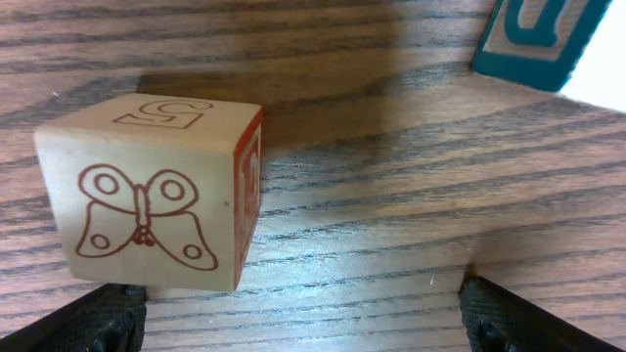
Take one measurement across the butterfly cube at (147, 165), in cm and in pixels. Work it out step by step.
Physical span: about 3.9 cm
Endpoints: (138, 283), (153, 95)
Span in pixels = sqrt((153 - 138)^2 + (283 - 95)^2) = 189 px
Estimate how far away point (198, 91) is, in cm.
7.3
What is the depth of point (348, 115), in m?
0.075
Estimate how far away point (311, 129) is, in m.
0.076
